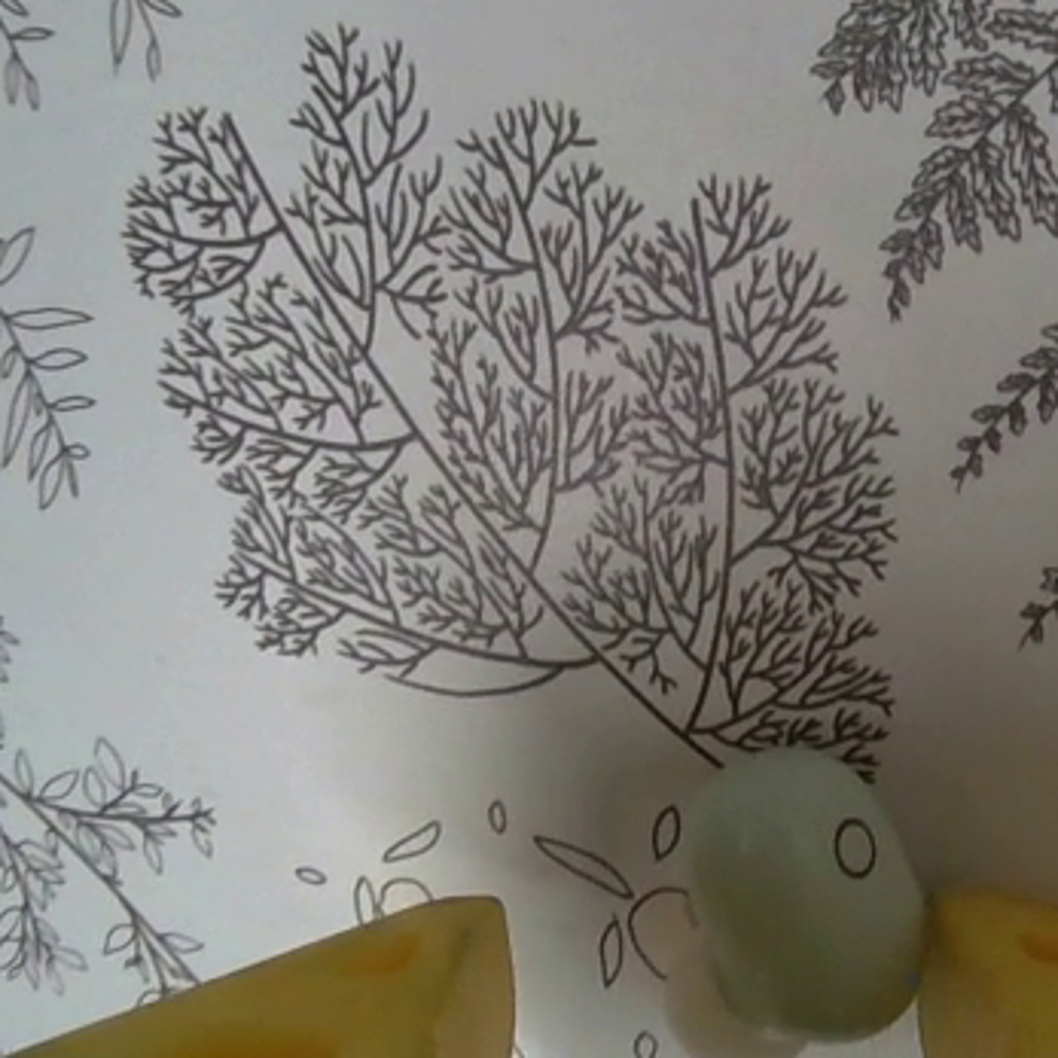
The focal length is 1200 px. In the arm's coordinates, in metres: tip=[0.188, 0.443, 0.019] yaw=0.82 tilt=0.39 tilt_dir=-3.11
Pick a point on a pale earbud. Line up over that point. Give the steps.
Pale earbud: pixel (785, 937)
Where the gripper would land: (716, 943)
Error right in the picture: about 0.007 m
Error up in the picture: about 0.004 m
Picture right, in the arm's axes = (cos(yaw), sin(yaw)) = (cos(0.82), sin(0.82)) = (0.682, 0.731)
Picture up, in the arm's axes = (-sin(yaw), cos(yaw)) = (-0.731, 0.682)
Move = error right * picture right + error up * picture up = 0.007 * (0.682, 0.731) + 0.004 * (-0.731, 0.682) = (0.002, 0.008) m
Goal = tip + move = (0.188, 0.443) + (0.002, 0.008) = (0.190, 0.451) m
Length of the move = sqrt(0.002^2 + 0.008^2) = 0.008 m
Lined up before moving (within 0.02 m)? 0.008 < 0.02, so yes
